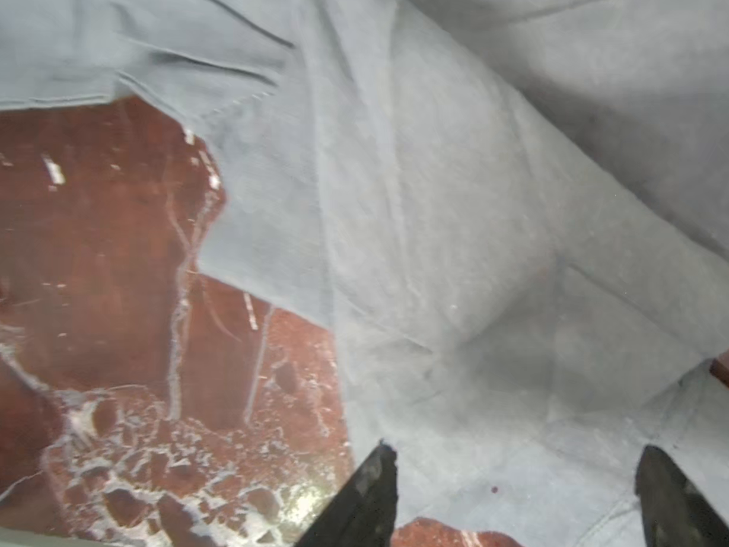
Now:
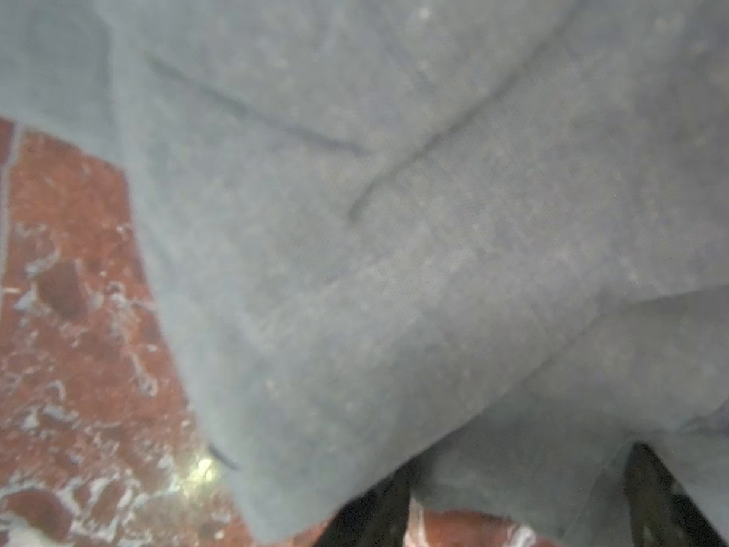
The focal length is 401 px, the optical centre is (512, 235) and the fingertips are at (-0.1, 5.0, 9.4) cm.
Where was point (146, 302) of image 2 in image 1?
[326, 384]
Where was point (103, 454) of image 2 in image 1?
[298, 470]
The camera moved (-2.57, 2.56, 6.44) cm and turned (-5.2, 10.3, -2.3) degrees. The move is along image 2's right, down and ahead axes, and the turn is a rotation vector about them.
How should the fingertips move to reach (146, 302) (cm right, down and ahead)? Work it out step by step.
Match in image 1: (326, 384)
Lens distortion: small
Without the rotation = (326, 384) rotated by (5.2, -10.3, 2.3) degrees = (231, 348)
Parallax in x = 231 - 146 = 85 px
Pixels from centre = 231 - 512 = -281 px
Depth = (focal length * move right - pixels from centre * move ahead) / parallax = (401 * (-2.57) - (-281) * 6.44) / 85 = (-1030.57 - (-1809.64)) / 85 = 779.07 / 85 = 9.2 cm
Right of the camera = (x - centre x) * depth / focal length = (146 - 512) * 9.2 / 401 = -8.4 cm
Down from the camera = (y - centre y) * depth / focal length = (302 - 235) * 9.2 / 401 = 1.5 cm
From the fingertips = (right, down, depth) - fingertips = (-8.4, 1.5, 9.2) - (-0.1, 5.0, 9.4) = (-8.3, -3.5, -0.2) cm
Between the fingers? no
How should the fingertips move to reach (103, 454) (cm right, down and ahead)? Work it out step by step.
Match in image 1: (298, 470)
Lens distortion: small
Without the rotation = (298, 470) rotated by (5.2, -10.3, 2.3) degrees = (199, 438)
Parallax in x = 199 - 103 = 96 px
Pixels from centre = 199 - 512 = -313 px
Depth = (focal length * move right - pixels from centre * move ahead) / parallax = (401 * (-2.57) - (-313) * 6.44) / 96 = (-1030.57 - (-2015.72)) / 96 = 985.15 / 96 = 10.3 cm
Right of the camera ≈ -10.6 cm
Down from the camera ≈ 5.3 cm
From the fingertips = (right, down, depth) - fingertips = (-10.6, 5.3, 10.3) - (-0.1, 5.0, 9.4) = (-10.5, 0.3, 0.9) cm
Between the fingers? no
